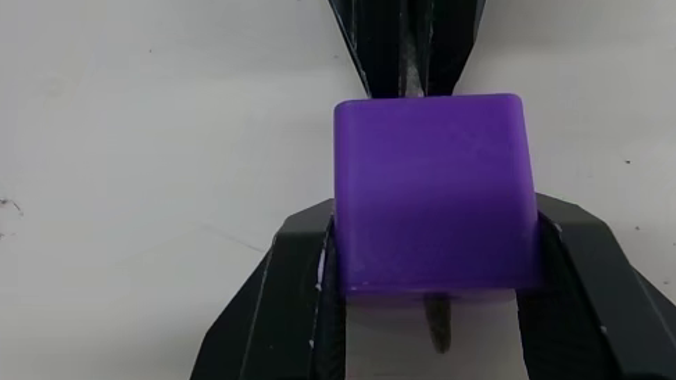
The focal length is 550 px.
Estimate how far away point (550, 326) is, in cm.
7.2
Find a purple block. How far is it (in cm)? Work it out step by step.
Position in the image: (436, 194)
Edge pixels: (335, 199), (533, 190)
Size in pixels = sqrt((533 - 335)**2 + (199 - 190)**2) = 198 px
True size ~ 2.8 cm
Distance from the camera = focal length * true size / size in pixels = 550 * 2.8 / 198 = 7.8 cm
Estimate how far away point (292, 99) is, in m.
0.108
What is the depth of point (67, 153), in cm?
10.7
